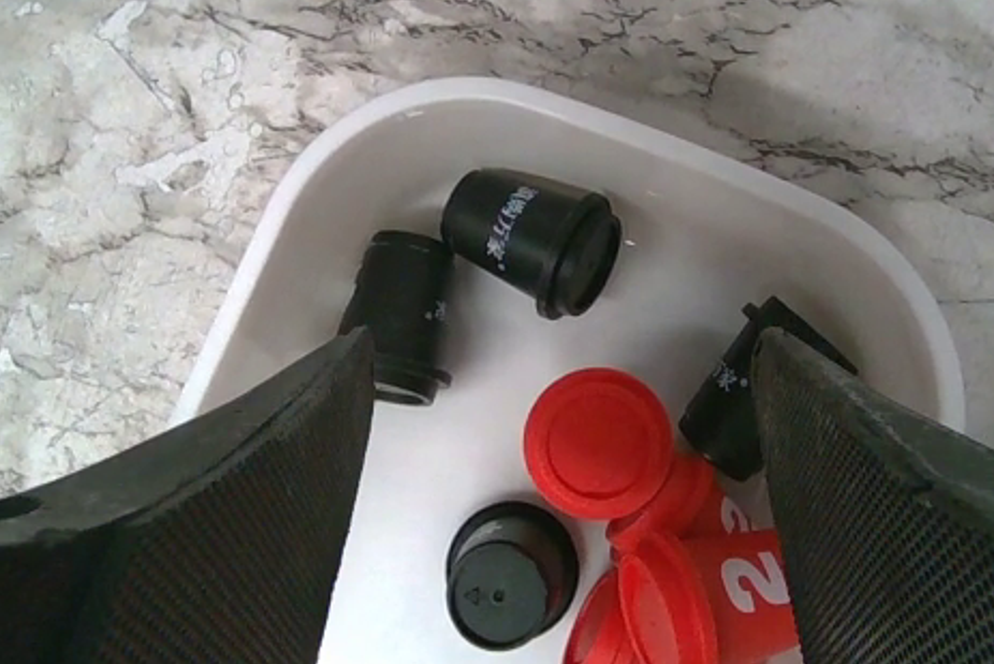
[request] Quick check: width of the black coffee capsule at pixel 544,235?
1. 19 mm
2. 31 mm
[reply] 2
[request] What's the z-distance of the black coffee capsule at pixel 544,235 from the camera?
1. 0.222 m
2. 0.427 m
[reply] 1
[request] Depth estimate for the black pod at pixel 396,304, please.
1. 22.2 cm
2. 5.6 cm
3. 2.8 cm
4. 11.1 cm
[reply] 1
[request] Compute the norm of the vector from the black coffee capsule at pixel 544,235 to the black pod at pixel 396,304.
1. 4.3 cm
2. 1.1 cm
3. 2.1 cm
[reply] 1
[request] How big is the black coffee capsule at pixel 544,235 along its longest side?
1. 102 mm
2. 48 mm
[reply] 2
